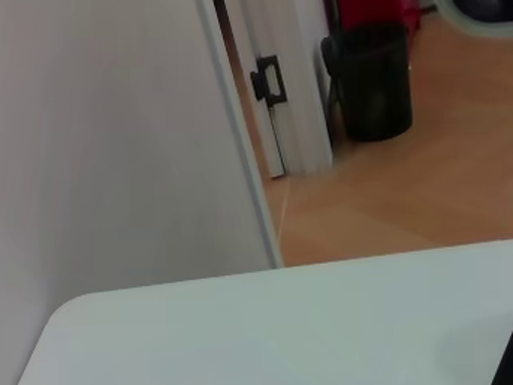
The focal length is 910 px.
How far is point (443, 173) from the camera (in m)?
2.041
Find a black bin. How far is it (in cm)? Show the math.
Position in the image: (367, 57)
Endpoints: (363, 24), (371, 140)
Apparent span = sqrt((371 - 363)^2 + (140 - 24)^2) = 116 px
Actual span: about 28.3 cm
Depth = focal length * actual span / apparent span = 910 * 28.3 / 116 = 222.0 cm
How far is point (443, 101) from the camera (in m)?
2.302
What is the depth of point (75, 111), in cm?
78.5
